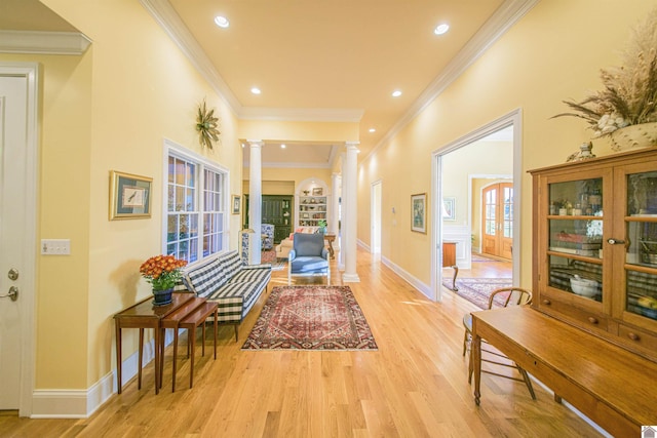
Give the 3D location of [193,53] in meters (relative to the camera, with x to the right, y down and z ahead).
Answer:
(-1.61, -1.97, 2.96)

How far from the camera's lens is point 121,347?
194 centimetres

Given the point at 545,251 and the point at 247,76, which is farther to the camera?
the point at 247,76

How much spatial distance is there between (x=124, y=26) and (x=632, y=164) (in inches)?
136

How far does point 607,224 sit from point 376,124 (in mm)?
4799

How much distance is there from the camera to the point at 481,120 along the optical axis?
2812 millimetres

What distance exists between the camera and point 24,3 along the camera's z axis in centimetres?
144

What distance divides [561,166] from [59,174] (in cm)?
330

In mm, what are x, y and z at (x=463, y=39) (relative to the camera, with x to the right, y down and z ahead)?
(1528, -2034, 2812)

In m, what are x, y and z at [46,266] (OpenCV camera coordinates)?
(-1.93, 0.32, 1.70)

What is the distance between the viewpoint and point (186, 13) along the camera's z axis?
248cm

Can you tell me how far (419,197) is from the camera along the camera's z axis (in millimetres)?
4422

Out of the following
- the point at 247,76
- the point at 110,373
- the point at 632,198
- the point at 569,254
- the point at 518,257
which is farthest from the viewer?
the point at 247,76

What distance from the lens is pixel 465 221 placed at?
6254 millimetres

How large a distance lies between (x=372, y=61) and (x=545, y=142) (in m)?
2.20

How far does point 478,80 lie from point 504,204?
5552 mm

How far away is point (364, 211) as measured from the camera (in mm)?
9070

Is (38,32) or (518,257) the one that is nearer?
(38,32)

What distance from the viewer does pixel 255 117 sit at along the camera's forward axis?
4.83 metres

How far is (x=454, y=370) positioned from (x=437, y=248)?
1968 millimetres

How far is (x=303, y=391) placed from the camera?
1963 millimetres

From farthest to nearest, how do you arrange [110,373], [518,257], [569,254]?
[518,257]
[110,373]
[569,254]

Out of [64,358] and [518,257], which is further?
[518,257]
